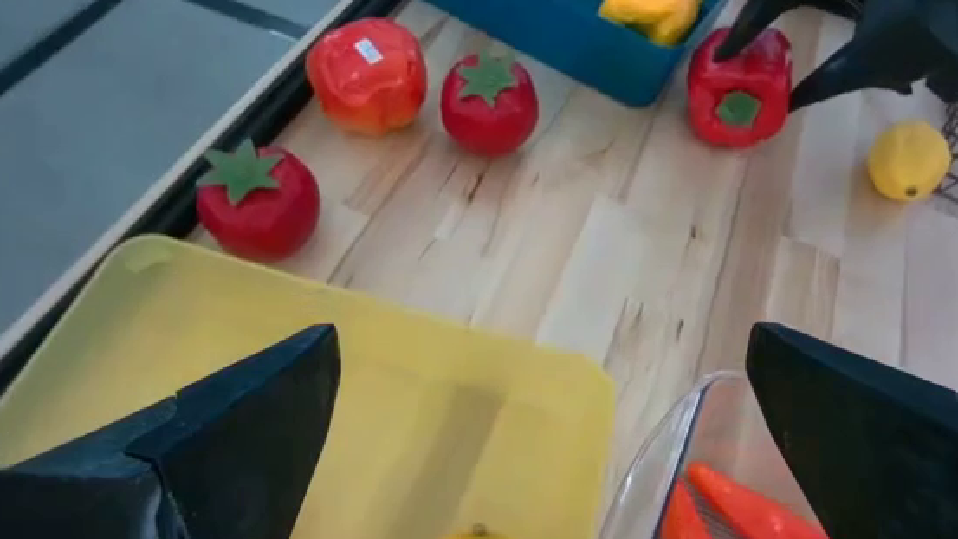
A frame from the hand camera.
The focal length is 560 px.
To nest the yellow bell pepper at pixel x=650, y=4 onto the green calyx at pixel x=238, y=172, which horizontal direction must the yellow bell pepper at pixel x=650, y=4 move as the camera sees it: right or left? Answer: left
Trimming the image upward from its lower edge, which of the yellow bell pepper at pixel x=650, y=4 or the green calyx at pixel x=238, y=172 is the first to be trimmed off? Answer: the green calyx
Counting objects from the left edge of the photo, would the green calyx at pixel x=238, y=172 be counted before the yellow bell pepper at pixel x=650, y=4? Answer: yes
